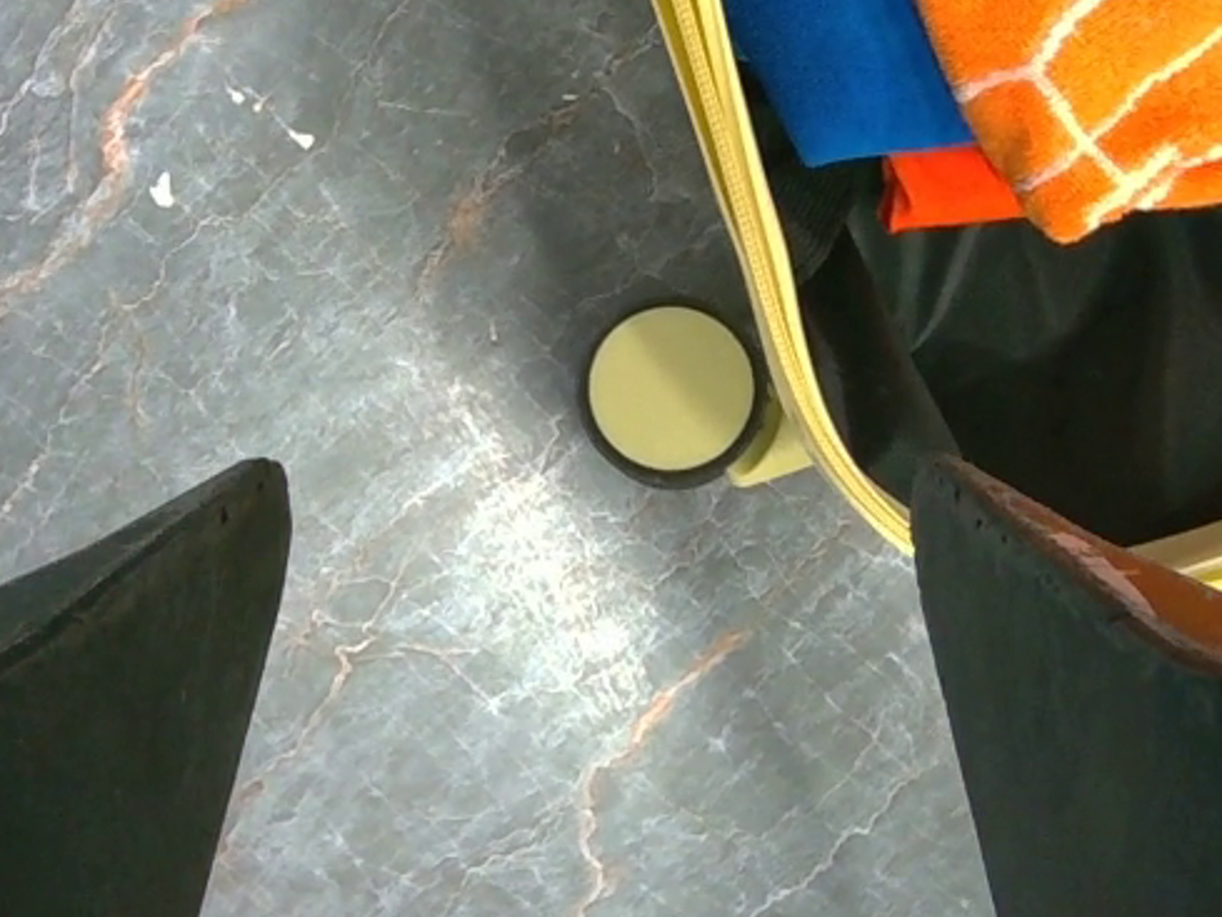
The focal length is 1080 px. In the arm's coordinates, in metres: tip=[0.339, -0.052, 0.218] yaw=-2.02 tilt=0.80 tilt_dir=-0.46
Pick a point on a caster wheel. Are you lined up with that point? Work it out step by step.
Caster wheel: pixel (673, 388)
Going straight down, the gripper lands at: (592, 348)
Error right in the picture ~ 0.023 m
Error up in the picture ~ -0.008 m
Picture right, in the arm's axes = (cos(yaw), sin(yaw)) = (cos(-2.02), sin(-2.02)) = (-0.434, -0.901)
Picture up, in the arm's axes = (-sin(yaw), cos(yaw)) = (0.901, -0.434)
Move = error right * picture right + error up * picture up = 0.023 * (-0.434, -0.901) + (-0.008) * (0.901, -0.434) = (-0.017, -0.017) m
Target = tip + move = (0.339, -0.052) + (-0.017, -0.017) = (0.322, -0.069) m
Length of the move = sqrt((-0.017)**2 + (-0.017)**2) = 0.024 m
Lined up (within 0.02 m)? 0.024 >= 0.02, so no
